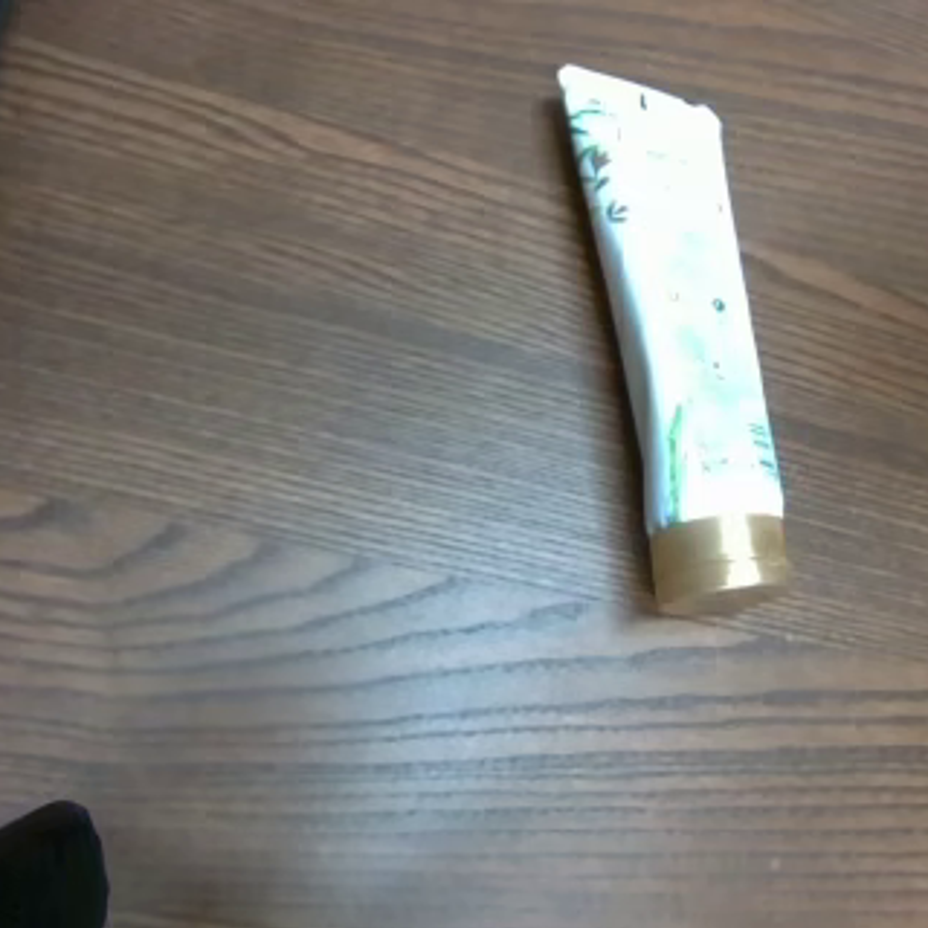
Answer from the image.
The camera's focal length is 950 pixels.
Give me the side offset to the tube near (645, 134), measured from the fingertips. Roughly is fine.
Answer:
Right 1 in.
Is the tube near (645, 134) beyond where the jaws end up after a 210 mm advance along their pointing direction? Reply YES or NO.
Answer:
YES.
